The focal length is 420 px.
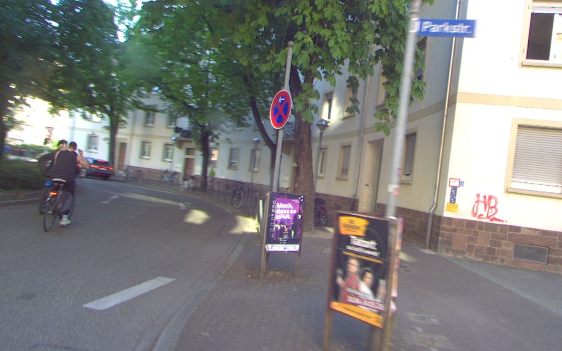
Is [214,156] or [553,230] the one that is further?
[214,156]

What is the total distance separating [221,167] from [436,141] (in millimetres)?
25341

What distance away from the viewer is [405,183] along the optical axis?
13.6 metres

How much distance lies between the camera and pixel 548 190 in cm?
965

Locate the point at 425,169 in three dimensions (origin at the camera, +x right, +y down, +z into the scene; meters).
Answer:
(4.28, -0.16, 12.03)

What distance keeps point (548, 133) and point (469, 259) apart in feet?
11.7

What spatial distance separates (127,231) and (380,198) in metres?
9.56

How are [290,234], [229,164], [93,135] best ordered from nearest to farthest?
[290,234]
[229,164]
[93,135]

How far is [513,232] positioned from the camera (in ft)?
31.6

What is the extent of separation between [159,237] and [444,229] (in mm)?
6748

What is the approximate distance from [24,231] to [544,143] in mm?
11367

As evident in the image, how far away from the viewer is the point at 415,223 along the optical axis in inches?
470

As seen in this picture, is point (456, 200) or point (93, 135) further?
point (93, 135)

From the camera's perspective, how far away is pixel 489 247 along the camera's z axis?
32.0 ft

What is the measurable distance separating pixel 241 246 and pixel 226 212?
8.65 metres

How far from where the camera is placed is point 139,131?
42253mm

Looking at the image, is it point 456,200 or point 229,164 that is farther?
point 229,164

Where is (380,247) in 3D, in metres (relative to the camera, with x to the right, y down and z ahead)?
(0.81, 0.56, 3.32)

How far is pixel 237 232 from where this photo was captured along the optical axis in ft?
37.9

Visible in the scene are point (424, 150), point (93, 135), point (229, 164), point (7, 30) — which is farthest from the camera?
point (93, 135)

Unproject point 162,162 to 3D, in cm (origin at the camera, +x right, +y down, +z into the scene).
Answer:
(-1096, -114, 4037)

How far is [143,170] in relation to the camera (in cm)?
4159

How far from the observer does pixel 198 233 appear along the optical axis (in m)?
10.4
